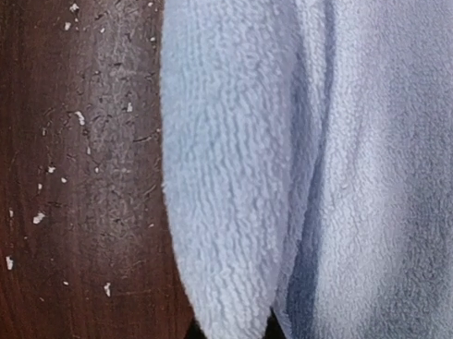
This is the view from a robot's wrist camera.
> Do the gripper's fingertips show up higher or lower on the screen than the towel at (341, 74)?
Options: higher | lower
lower
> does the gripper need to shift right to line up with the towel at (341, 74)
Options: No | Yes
Yes
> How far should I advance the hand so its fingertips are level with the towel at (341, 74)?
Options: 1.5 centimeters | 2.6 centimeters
2.6 centimeters
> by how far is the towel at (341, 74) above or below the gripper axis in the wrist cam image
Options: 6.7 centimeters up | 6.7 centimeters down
6.7 centimeters up
